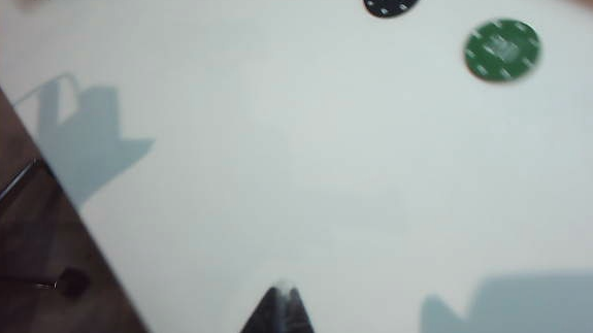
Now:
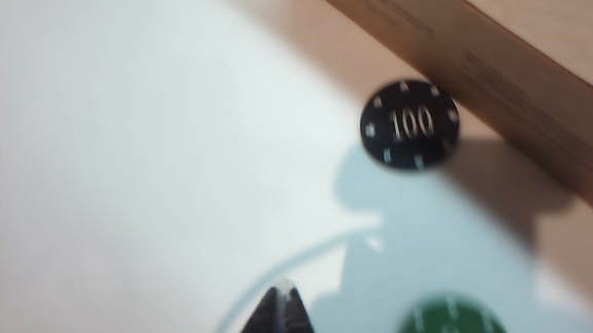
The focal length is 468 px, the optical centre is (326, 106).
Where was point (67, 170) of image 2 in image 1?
[255, 14]
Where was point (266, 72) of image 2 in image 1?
out of view
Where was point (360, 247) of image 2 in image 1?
[437, 17]
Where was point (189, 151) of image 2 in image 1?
out of view
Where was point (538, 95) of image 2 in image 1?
out of view
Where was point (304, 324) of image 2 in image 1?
on the gripper
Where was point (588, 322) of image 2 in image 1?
[584, 26]
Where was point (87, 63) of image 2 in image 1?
out of view
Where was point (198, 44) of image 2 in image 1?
out of view
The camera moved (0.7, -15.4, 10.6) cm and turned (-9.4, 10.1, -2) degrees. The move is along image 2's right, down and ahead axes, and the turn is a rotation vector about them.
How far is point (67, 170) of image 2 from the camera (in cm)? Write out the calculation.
Match in image 1: (255, 14)
Lens distortion: small
With the camera's turn undone = (255, 14) rotated by (9.4, -10.1, 2) degrees = (166, -80)
Shift in y = -80 - 170 = -250 px
Pixels from centre = -80 - 106 = -186 px
Depth = (focal length × move down - pixels from centre × move ahead) / shift = (468 × (-15.4) - (-186) × 10.6) / (-250) = (-7207.2 - (-1971.6)) / (-250) = -5235.6 / (-250) = 20.9 cm
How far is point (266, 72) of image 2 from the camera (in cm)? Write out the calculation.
Match in image 1: out of view, so can't triangulate
Depth ≈ 20.5 cm
